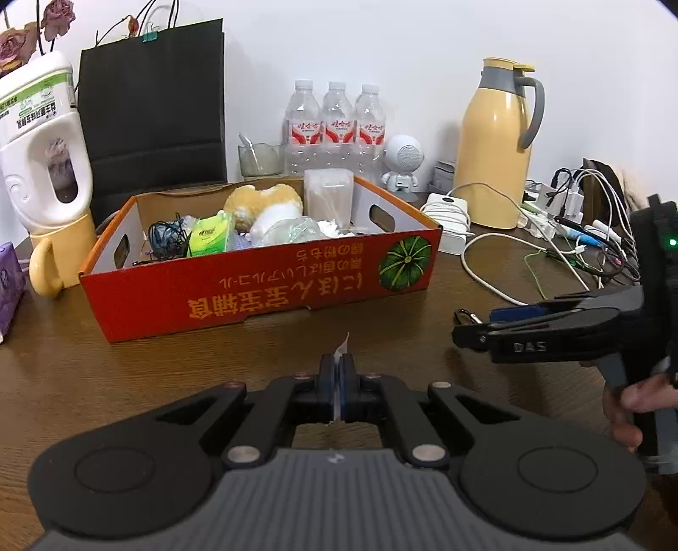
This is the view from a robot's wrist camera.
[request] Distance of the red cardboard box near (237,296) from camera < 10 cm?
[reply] no
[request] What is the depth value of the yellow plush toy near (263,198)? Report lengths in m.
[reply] 0.37 m
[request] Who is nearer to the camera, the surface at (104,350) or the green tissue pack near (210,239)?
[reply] the surface at (104,350)
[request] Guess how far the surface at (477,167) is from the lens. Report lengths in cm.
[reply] 48 cm
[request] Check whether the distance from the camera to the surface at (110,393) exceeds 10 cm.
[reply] yes
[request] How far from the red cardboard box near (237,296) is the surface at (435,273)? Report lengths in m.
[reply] 0.23 m
